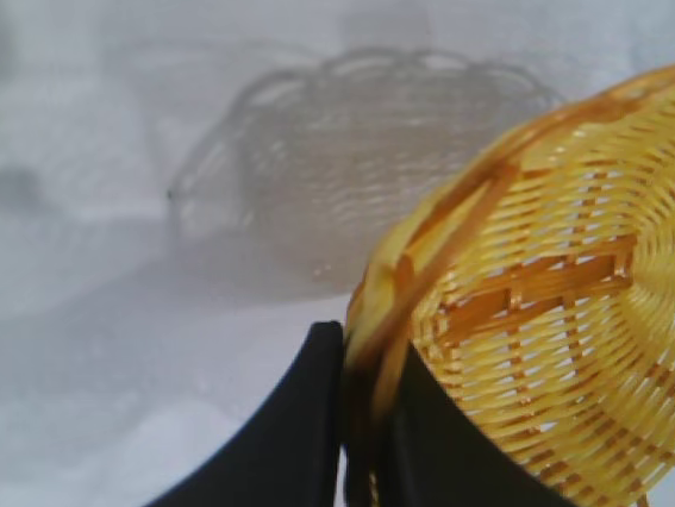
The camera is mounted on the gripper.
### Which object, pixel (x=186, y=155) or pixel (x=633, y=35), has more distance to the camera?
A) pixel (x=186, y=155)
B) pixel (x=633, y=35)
B)

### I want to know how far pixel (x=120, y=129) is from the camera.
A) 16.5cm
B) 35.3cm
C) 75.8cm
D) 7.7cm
A)

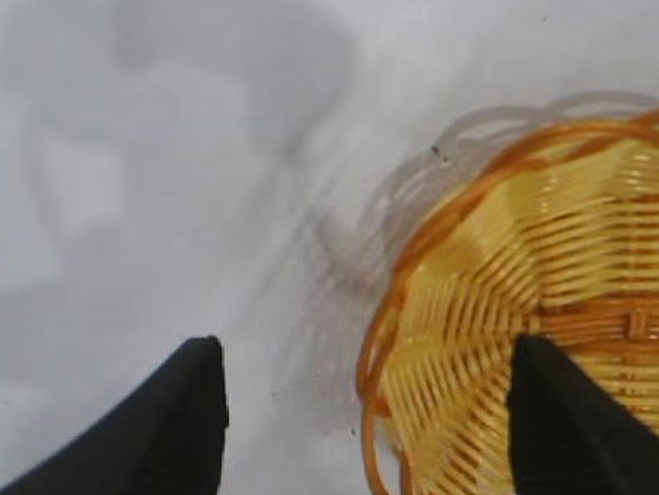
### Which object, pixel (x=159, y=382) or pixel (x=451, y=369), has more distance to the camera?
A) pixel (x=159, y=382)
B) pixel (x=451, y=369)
B)

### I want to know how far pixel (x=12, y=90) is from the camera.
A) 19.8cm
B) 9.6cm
A)

